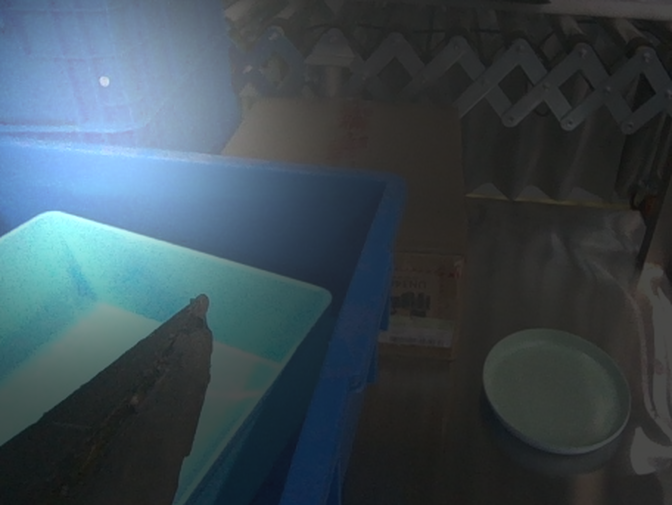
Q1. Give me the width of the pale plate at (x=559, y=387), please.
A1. About 18.8 centimetres.

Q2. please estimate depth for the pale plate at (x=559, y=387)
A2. About 77.8 centimetres.

